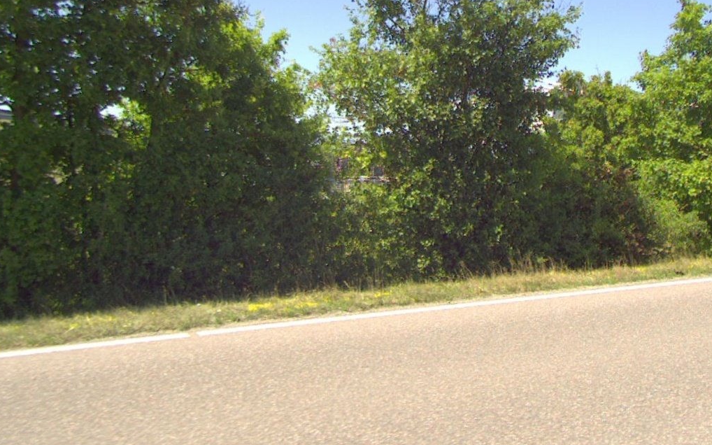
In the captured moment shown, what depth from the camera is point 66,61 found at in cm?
732

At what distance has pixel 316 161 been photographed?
9.63 meters

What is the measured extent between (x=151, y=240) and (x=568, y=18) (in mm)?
7226

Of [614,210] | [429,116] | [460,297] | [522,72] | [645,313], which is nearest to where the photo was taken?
[645,313]

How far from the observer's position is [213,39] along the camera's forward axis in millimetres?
8625

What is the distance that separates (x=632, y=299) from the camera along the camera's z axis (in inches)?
305

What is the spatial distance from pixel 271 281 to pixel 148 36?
11.1 feet

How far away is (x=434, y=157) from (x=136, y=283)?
4.63m

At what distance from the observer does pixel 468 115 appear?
10.3m

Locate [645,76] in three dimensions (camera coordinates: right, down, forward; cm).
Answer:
(665, -323, 1560)

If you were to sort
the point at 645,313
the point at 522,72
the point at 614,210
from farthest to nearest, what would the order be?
the point at 614,210 > the point at 522,72 > the point at 645,313

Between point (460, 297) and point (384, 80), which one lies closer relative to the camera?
point (460, 297)

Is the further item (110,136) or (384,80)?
(384,80)

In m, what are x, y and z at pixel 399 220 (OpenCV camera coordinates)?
(0.67, -0.04, 10.68)

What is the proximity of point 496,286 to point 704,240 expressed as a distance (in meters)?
7.74

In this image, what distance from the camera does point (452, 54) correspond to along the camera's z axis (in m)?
10.4

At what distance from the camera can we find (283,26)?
39.9ft

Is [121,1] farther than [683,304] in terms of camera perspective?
Yes

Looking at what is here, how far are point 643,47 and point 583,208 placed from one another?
6.71 meters

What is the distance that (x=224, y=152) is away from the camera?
28.7 ft

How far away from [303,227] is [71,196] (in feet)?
9.92

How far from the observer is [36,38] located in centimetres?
801

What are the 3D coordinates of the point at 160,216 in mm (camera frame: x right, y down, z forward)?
(-2391, -79, 8435)
